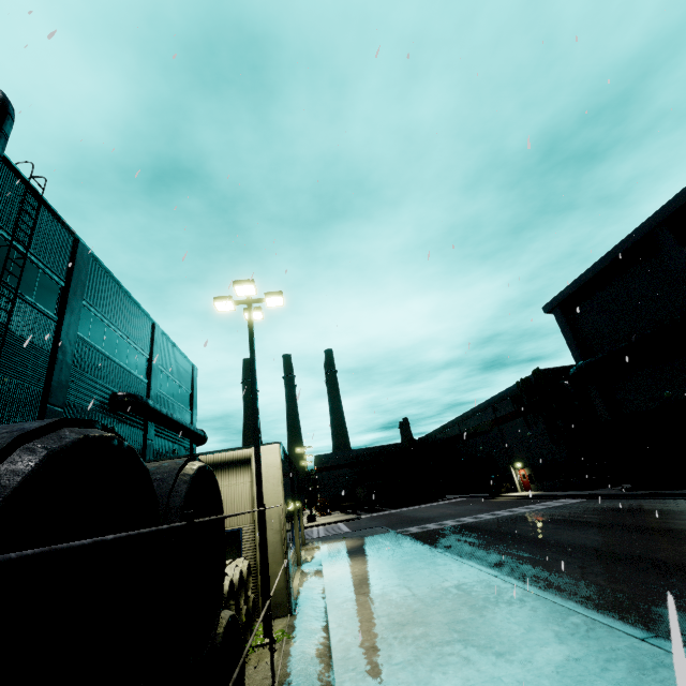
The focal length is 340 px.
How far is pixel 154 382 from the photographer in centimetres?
2138

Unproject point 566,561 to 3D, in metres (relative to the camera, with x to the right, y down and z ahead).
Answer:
(7.49, 7.31, 11.49)

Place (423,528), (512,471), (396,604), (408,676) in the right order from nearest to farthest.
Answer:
(408,676) < (396,604) < (423,528) < (512,471)

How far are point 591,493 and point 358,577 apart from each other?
75.8 ft

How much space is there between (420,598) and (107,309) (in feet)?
59.9

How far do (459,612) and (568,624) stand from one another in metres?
2.33

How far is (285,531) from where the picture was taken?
439 inches

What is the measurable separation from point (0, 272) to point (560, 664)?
1739cm

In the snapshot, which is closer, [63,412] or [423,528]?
[63,412]

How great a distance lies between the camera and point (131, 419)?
60.4ft

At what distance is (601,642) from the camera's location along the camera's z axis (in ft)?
18.9

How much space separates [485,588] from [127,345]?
19.7m

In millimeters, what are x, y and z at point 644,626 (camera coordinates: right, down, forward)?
(5783, 5434, 6574)

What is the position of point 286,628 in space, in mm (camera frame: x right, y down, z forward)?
(-1482, 7521, 9031)

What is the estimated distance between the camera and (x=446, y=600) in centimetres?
888

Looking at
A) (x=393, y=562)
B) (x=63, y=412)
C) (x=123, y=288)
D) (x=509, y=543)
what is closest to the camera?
(x=63, y=412)

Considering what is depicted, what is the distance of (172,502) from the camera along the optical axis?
3246mm

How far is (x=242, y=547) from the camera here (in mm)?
11047

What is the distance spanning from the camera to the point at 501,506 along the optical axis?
30.7 meters

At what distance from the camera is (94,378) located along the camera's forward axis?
1556 cm

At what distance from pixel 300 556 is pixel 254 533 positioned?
8090 mm

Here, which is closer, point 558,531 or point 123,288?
point 558,531
